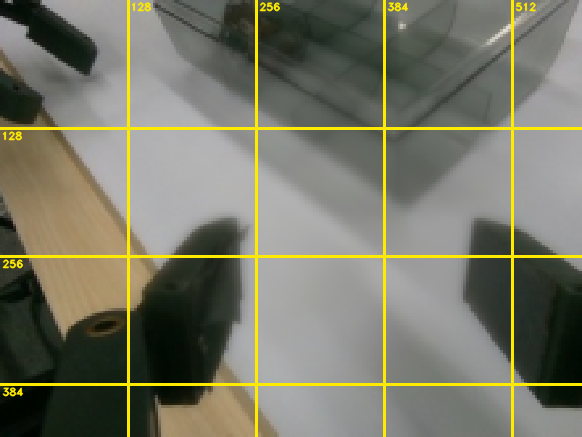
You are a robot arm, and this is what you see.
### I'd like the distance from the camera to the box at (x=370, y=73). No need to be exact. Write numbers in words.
Two hundred twelve millimetres

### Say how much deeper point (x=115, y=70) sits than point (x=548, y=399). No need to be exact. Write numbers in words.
Two hundred seventeen millimetres

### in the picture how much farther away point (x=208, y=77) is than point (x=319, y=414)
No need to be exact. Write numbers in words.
One hundred twenty-six millimetres

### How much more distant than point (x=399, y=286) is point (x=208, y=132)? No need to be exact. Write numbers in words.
Seventy-six millimetres

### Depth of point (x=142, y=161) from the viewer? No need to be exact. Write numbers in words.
Two hundred twenty-four millimetres

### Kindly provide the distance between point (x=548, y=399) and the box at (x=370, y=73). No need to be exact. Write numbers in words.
One hundred eighty-two millimetres

